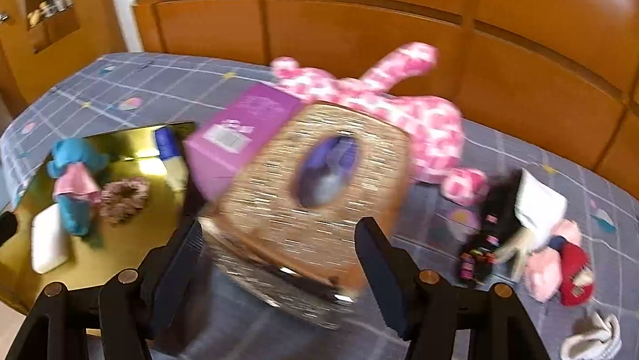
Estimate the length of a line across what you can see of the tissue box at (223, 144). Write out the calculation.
True size: about 12.6 cm
Edge pixels: (193, 178), (275, 88)
Size in the image = sqrt((275 - 193)^2 + (178 - 88)^2) = 122 px
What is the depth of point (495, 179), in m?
0.296
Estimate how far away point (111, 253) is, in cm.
26.1
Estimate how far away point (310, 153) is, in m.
0.211
